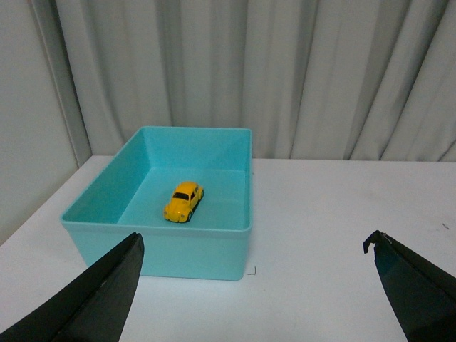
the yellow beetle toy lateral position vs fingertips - 8.1 cm left
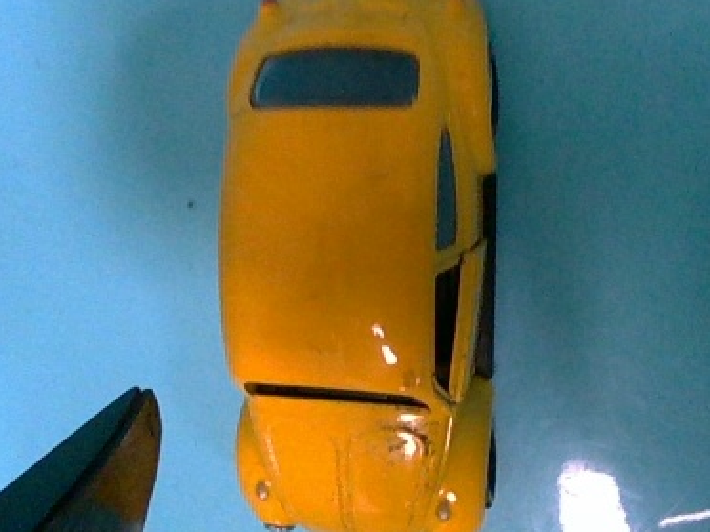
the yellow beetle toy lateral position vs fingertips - 1.4 cm left
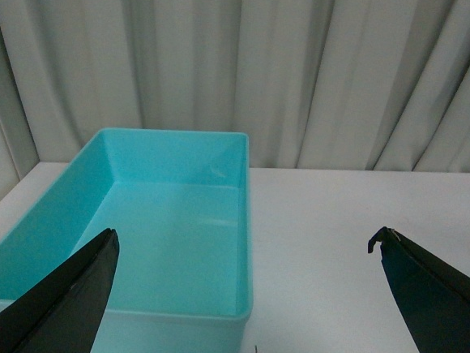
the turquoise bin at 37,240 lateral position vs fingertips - 20.4 cm left
